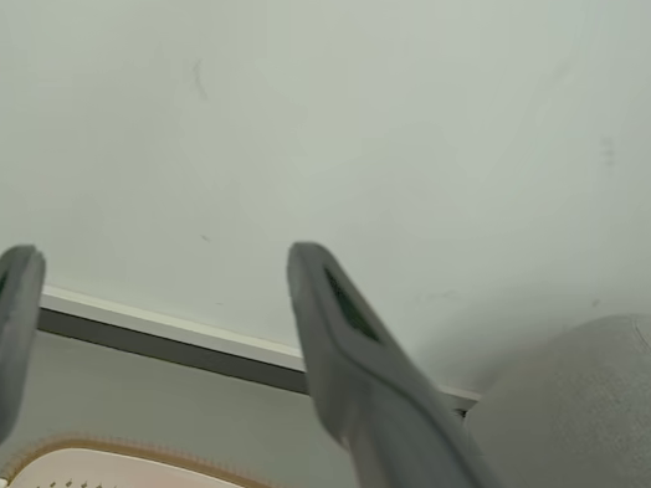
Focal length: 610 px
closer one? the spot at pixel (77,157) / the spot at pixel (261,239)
The spot at pixel (77,157).
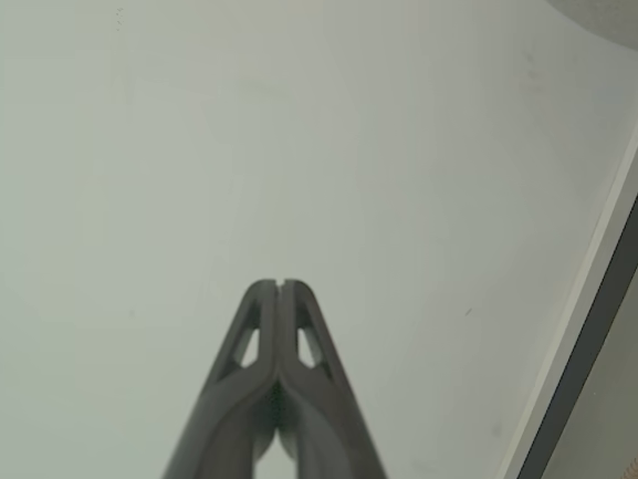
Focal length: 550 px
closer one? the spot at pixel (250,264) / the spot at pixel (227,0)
The spot at pixel (227,0).
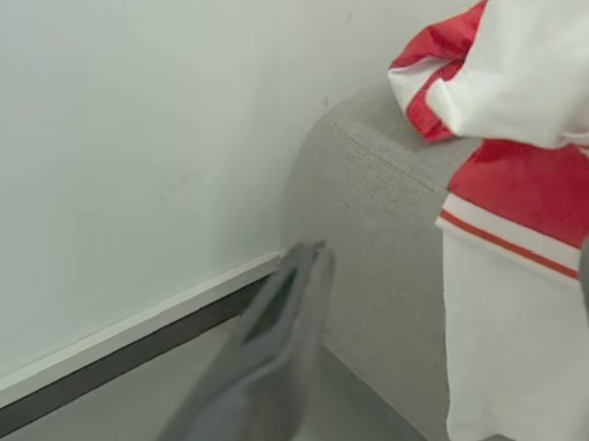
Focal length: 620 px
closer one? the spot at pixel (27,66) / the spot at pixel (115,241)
The spot at pixel (27,66).
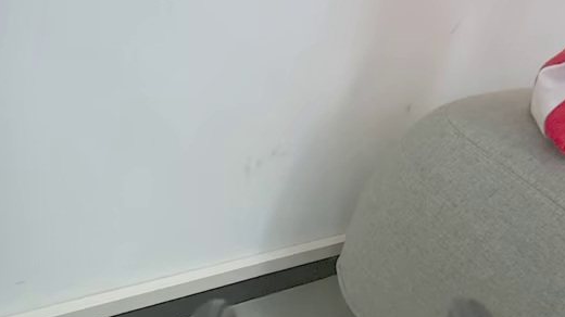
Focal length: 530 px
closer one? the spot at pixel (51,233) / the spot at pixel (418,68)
The spot at pixel (51,233).
